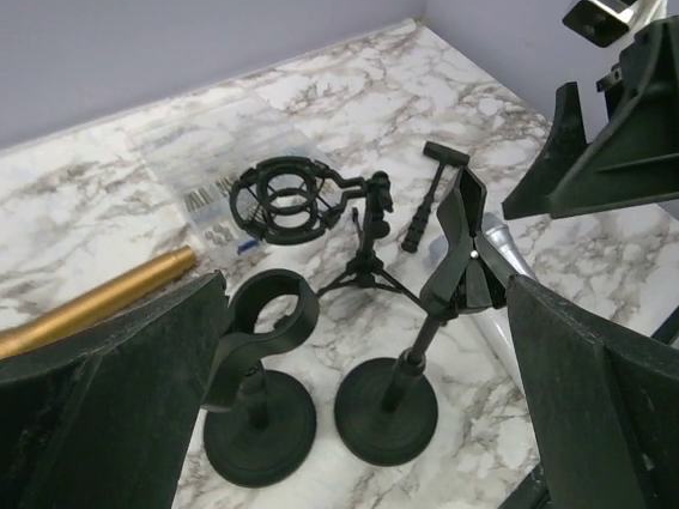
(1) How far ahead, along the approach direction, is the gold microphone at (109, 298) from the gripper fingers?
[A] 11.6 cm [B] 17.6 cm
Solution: B
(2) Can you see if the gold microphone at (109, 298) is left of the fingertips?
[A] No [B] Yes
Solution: B
